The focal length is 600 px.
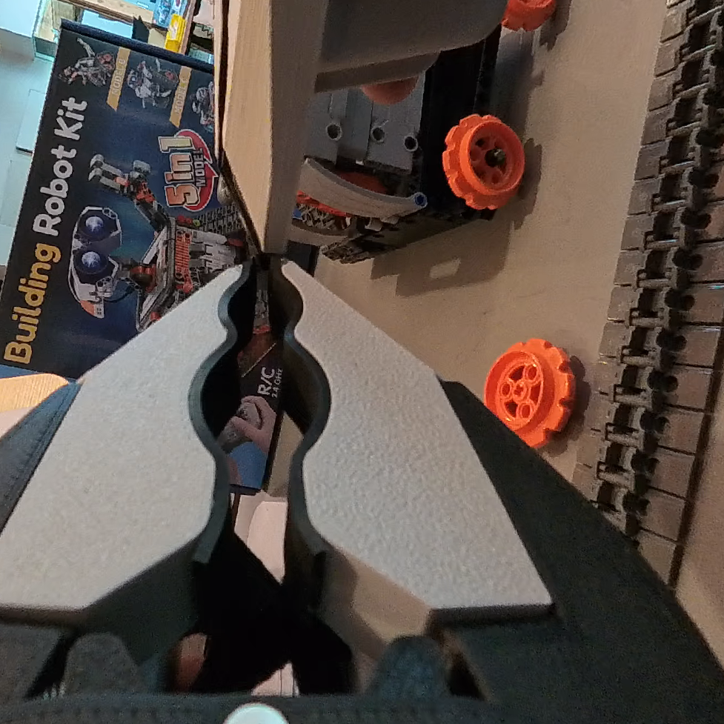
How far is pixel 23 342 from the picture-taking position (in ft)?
1.311

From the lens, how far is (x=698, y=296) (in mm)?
191

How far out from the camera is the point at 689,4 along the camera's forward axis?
20.5cm

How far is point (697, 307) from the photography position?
0.190m

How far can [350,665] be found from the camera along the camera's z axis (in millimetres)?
117

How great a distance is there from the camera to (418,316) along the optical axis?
327 millimetres

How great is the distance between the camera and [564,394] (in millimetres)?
216

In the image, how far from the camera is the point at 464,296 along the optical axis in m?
0.294

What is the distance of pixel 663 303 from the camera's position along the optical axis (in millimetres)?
193
